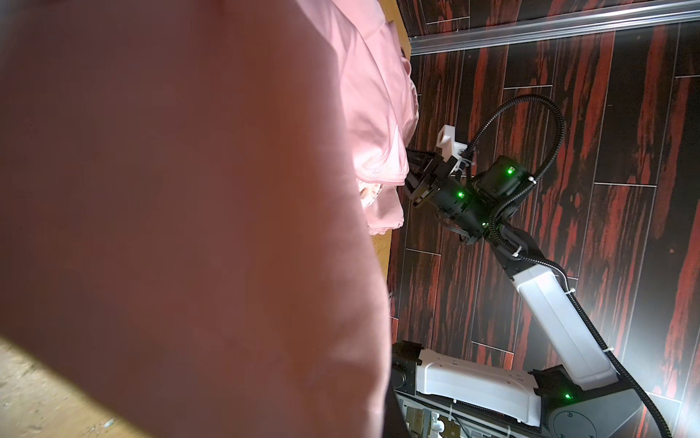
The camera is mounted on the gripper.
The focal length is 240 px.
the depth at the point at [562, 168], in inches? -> 24.6 inches
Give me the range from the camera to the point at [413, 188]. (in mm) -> 405 millimetres
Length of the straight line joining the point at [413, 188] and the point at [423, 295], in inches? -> 18.9 inches
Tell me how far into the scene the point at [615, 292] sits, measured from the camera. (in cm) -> 59.4 centimetres
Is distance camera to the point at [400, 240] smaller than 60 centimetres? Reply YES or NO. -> NO
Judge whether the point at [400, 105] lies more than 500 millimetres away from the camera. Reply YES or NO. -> NO
